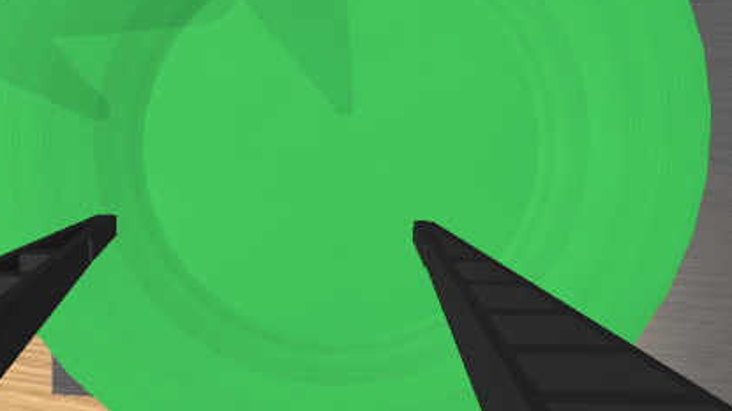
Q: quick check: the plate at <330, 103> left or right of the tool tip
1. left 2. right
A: 2
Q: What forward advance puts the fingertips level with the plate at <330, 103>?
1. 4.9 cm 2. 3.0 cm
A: 1
